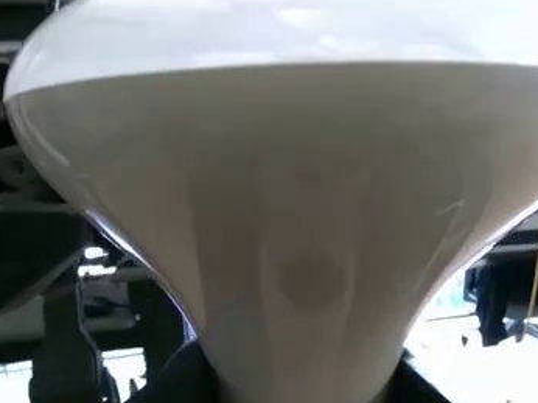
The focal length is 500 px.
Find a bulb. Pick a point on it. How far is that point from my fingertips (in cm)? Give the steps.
Where the fingertips would meet: pixel (304, 359), depth ≈ 10.9 cm
Bulb: pixel (305, 170), depth ≈ 6.2 cm
Ahead = object depth - fingertip depth = 6.2 - 10.9 = -4.7 cm
Right of the fingertips ≈ -0.4 cm
Down from the fingertips ≈ -3.1 cm
Straight-line distance = √(ahead² + right² + down²) = √((-4.7)² + (-0.4)² + (-3.1)²) = 5.6 cm
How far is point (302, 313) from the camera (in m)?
0.074
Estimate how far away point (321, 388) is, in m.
0.082
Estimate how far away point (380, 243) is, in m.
0.068
